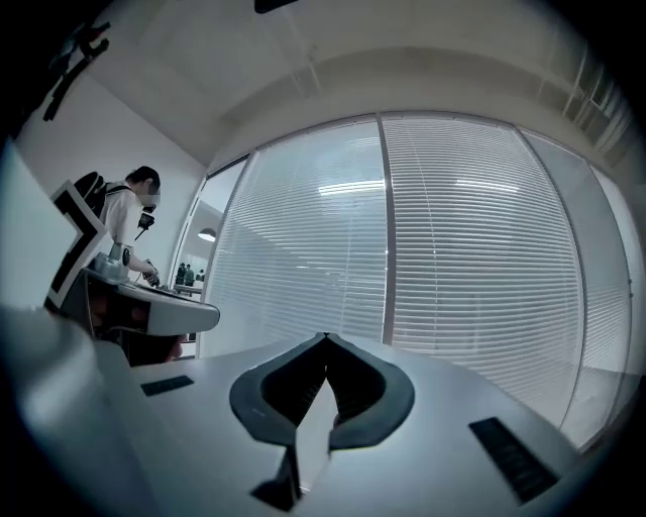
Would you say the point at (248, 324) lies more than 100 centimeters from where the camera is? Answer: no
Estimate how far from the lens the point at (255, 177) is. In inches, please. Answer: 41.1 inches
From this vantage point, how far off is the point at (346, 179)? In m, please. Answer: 0.730 meters
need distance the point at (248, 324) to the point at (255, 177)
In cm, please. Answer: 103.0 centimeters
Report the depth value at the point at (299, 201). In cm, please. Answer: 79.3 centimeters
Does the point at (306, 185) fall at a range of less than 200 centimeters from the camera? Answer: yes
